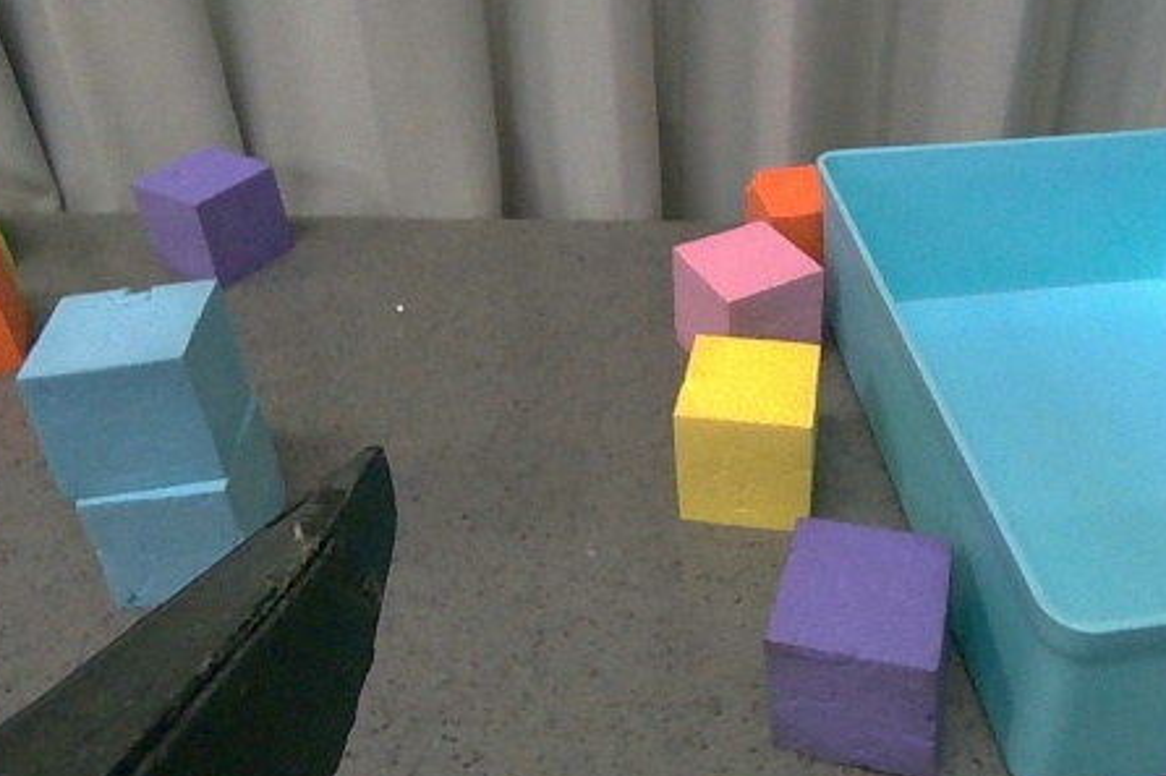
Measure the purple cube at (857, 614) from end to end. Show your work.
Physical span: about 8.1 cm
Edges: (847, 763), (864, 526)
Span in pixels = sqrt((864 - 847)^2 + (763 - 526)^2) = 238 px
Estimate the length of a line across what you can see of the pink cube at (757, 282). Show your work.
Physical span: about 7.7 cm
Edges: (675, 288), (822, 279)
Span in pixels = sqrt((822 - 675)^2 + (288 - 279)^2) = 147 px
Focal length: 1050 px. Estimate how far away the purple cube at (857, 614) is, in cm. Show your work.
Depth = focal length * physical span / span in pixels = 1050 * 8.1 / 238 = 35.7 cm
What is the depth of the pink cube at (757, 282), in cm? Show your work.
Depth = focal length * physical span / span in pixels = 1050 * 7.7 / 147 = 55.0 cm
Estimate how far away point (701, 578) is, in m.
0.439
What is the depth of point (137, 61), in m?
0.651
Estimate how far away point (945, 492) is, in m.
0.391
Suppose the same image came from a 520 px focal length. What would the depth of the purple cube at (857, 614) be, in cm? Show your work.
Depth = focal length * physical span / span in pixels = 520 * 8.1 / 238 = 17.7 cm
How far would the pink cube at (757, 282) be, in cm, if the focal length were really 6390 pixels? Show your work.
Depth = focal length * physical span / span in pixels = 6390 * 7.7 / 147 = 334.7 cm
